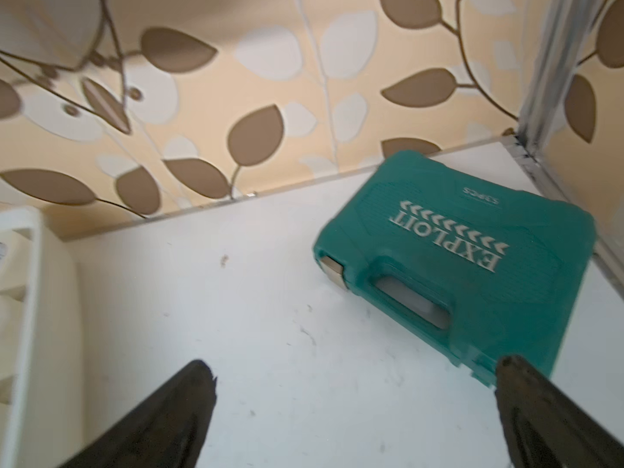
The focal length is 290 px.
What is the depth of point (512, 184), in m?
0.409
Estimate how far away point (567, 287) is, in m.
0.249
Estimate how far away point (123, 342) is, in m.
0.344
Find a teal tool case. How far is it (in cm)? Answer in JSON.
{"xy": [458, 264], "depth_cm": 28.1}
